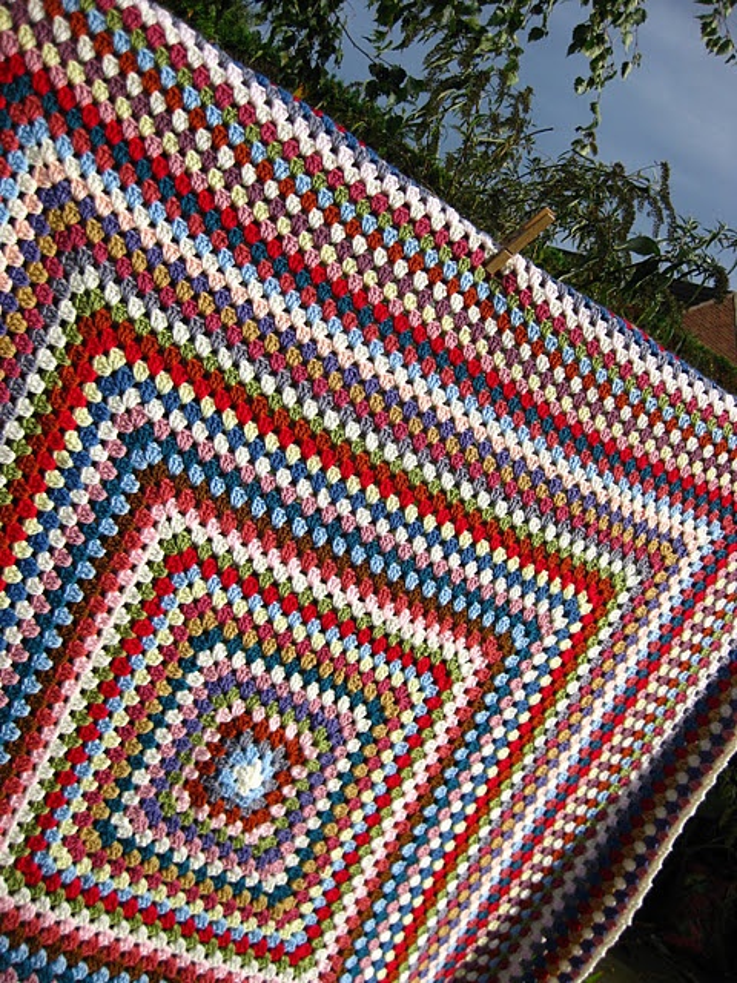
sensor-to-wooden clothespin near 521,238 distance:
113.8 centimetres
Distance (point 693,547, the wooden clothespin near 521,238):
37.4 centimetres
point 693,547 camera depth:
132.6 centimetres
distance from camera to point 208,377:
108.0 centimetres
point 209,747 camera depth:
118.0 centimetres
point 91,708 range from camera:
111.3 centimetres
